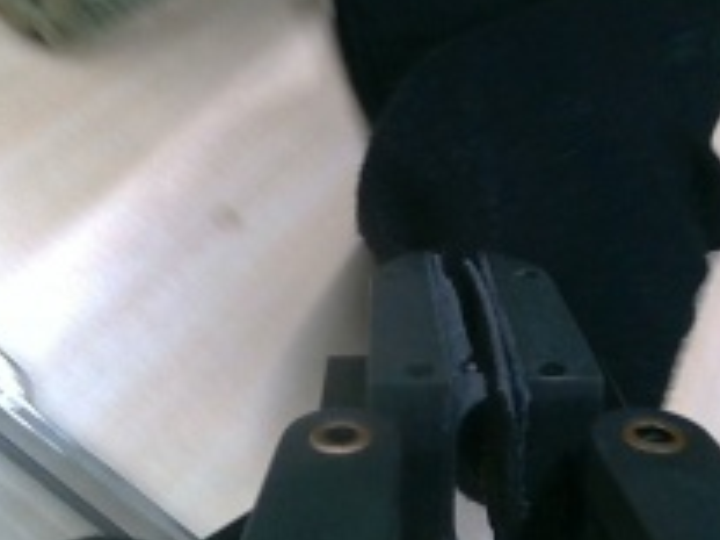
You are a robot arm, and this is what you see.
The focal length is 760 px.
**Question:** What distance separates pixel (85, 78) from the camera? Give it in meters. A rough figure will do.
**Answer:** about 0.16 m

**Question:** Which sits further from the lens, pixel (568, 249) or pixel (318, 92)?
**Answer:** pixel (318, 92)

**Question:** What is the Euclidean distance between pixel (147, 168) and pixel (568, 249)? Give it in meters. A rough figure will do.
**Answer:** about 0.09 m

**Question:** In three-dimensional space, how far apart are pixel (227, 325) and pixel (318, 92)? Give it in meters. A rough figure will do.
**Answer:** about 0.07 m

